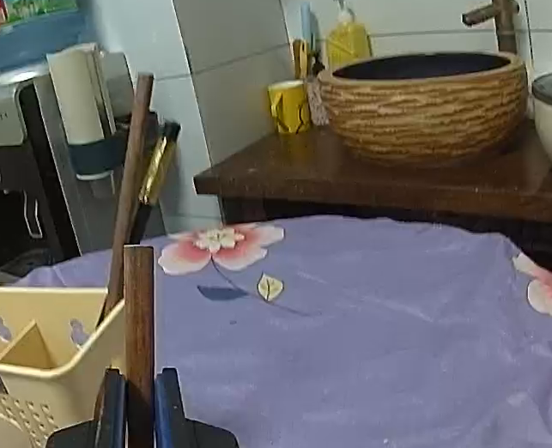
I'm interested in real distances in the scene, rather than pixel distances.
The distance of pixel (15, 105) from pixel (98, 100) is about 14.4 cm.
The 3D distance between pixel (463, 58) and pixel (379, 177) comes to 37.6 cm.
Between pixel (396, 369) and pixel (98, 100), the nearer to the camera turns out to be pixel (396, 369).
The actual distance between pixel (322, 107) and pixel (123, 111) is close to 42.2 cm.
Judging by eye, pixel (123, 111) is 101.2 cm from the camera.
